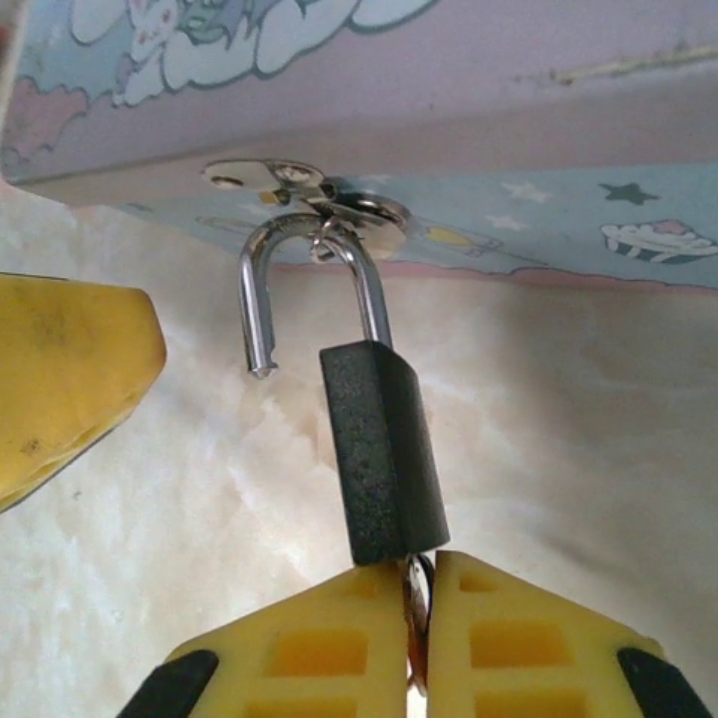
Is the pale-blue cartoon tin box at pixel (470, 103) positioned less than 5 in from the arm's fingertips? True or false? true
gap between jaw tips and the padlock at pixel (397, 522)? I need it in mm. 25
